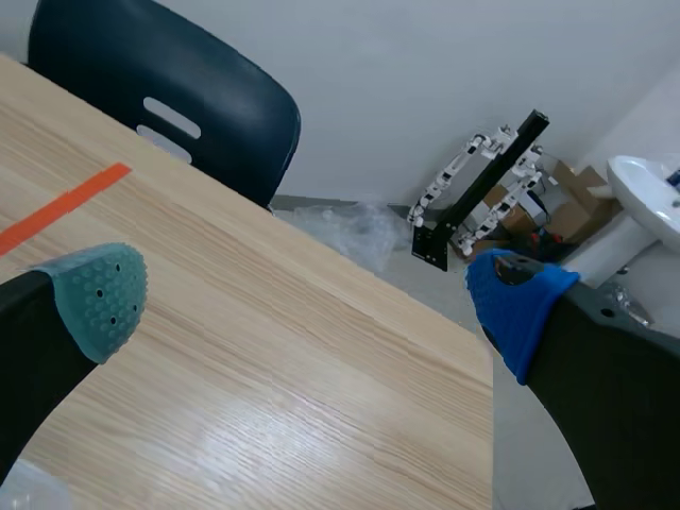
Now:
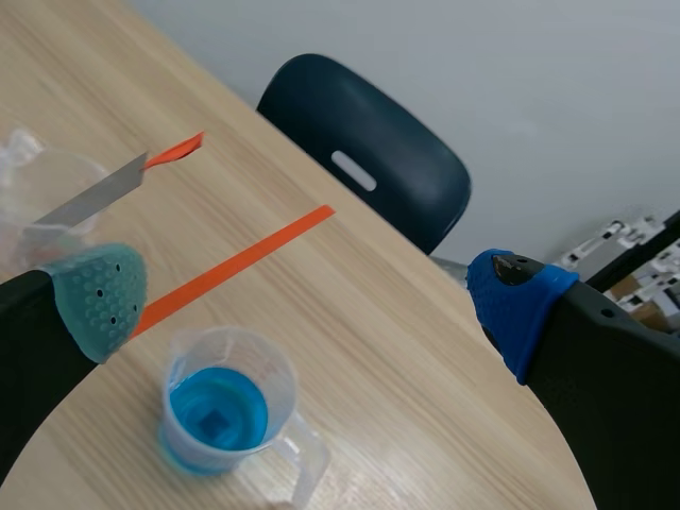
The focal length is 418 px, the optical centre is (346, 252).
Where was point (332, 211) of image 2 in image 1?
[127, 170]
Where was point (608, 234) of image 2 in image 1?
[472, 148]
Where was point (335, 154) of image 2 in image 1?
[146, 101]
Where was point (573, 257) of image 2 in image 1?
[446, 176]
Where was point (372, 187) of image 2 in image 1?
[197, 134]
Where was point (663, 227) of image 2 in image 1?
[517, 135]
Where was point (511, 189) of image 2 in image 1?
[376, 116]
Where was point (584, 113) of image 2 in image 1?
[432, 26]
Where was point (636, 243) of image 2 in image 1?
[498, 153]
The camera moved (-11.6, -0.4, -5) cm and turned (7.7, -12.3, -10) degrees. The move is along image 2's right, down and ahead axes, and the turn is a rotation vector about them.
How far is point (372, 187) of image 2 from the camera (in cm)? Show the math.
Same point in image 1: (197, 134)
Lens distortion: small
Without the rotation = (197, 134) rotated by (-7.7, 12.3, 10) degrees = (311, 182)
Parallax in x = 311 - 372 = -61 px
Pixels from centre = 311 - 346 = -35 px
Depth = (focal length * move right - pixels from centre * move ahead) / parallax = (418 * (-11.6) - (-35) * (-5)) / (-61) = (-4848.8 - 175) / (-61) = -5023.8 / (-61) = 82.4 cm
